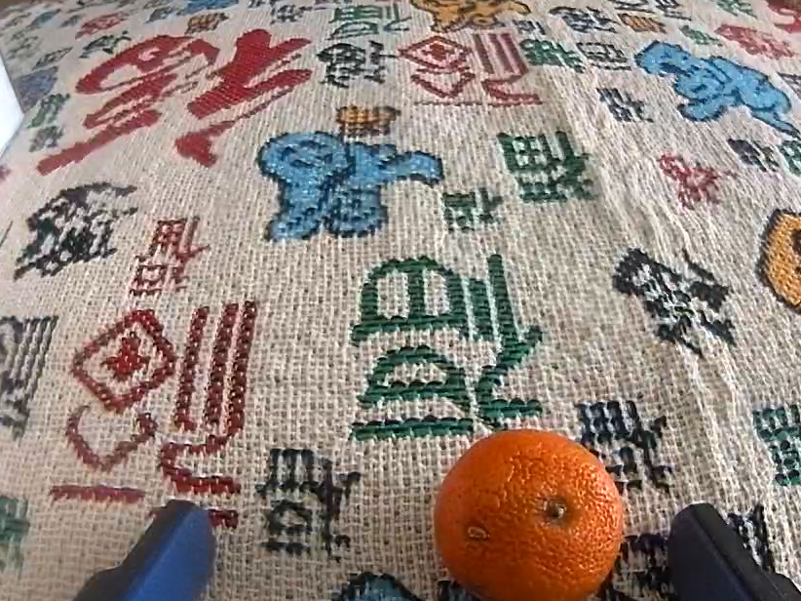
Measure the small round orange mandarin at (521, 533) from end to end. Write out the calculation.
Actual size: about 3.1 cm
Opposite edges: (479, 597), (581, 445)
Size in pixels = sqrt((581 - 479)^2 + (597 - 445)^2) = 183 px
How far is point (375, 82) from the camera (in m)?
0.22
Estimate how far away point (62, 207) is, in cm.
17.8
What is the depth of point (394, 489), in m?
0.12
